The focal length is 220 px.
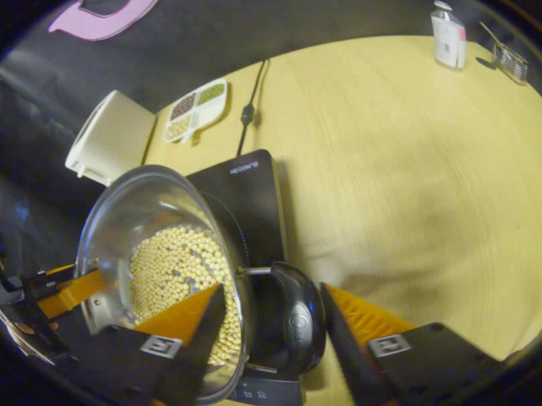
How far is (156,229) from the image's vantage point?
224mm

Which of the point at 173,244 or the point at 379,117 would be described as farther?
the point at 379,117

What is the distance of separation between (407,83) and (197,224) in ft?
1.218

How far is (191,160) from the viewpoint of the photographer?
1.190 ft

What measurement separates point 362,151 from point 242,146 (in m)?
0.165

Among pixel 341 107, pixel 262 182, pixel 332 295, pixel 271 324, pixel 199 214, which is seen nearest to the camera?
pixel 332 295

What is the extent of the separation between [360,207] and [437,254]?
4.15 inches

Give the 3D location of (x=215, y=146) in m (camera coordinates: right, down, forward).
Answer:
(-0.095, -0.109, 0.346)

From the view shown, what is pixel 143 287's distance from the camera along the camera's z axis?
8.54 inches

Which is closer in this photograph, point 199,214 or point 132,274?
point 199,214

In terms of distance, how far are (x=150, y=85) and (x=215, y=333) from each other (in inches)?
22.56

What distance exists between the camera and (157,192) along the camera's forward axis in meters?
0.198

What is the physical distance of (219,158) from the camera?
0.333m

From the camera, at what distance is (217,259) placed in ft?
0.619

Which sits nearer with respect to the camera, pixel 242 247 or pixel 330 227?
pixel 242 247

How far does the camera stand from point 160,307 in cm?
20.2

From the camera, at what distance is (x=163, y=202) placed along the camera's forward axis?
0.680 feet

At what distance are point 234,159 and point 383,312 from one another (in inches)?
8.79

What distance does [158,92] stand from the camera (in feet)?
1.394

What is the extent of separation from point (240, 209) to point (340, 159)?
0.448ft

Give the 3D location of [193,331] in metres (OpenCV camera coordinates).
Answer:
(-0.038, 0.069, 0.081)

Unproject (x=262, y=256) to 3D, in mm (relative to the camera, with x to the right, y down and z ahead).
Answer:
(-8, 56, 194)

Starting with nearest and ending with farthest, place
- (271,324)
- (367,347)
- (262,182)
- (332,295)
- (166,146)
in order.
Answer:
(367,347) → (332,295) → (271,324) → (262,182) → (166,146)
